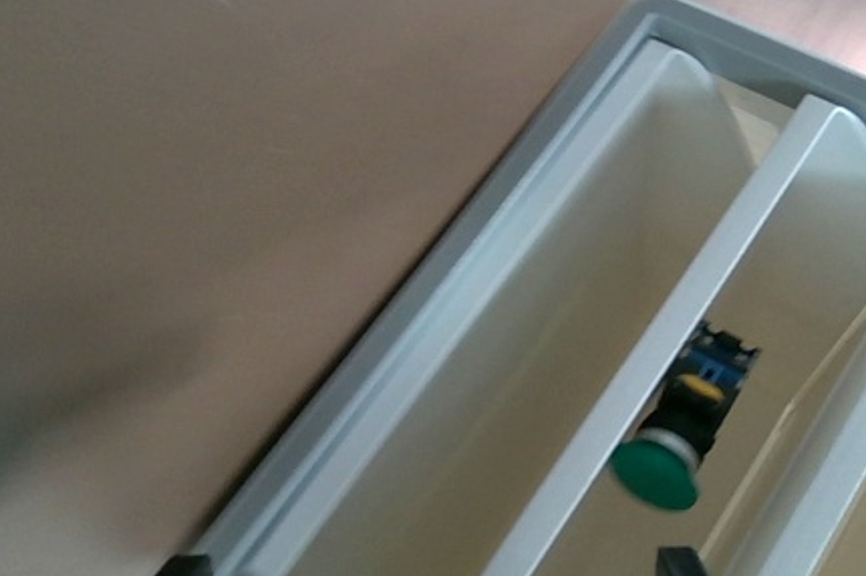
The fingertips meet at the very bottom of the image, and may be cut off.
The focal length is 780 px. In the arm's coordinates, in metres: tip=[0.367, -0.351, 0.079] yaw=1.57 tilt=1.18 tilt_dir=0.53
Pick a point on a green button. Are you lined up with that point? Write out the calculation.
Green button: at (655, 474)
Where the gripper would land if lowered straight down: (174, 349)
Error right in the image ≈ 0.079 m
Error up in the image ≈ -0.088 m
Image right, in the arm's axes = (cos(yaw), sin(yaw)) = (cos(1.57), sin(1.57)) = (0.001, 1.000)
Image up, in the arm's axes = (-sin(yaw), cos(yaw)) = (-1.000, 0.001)
Move = error right * image right + error up * image up = 0.079 * (0.001, 1.000) + (-0.088) * (-1.000, 0.001) = (0.088, 0.079) m
Target = tip + move = (0.367, -0.351) + (0.088, 0.079) = (0.455, -0.272) m
Distance to move = sqrt(0.088^2 + 0.079^2) = 0.118 m
Lined up (within 0.02 m)? 0.118 >= 0.02, so no
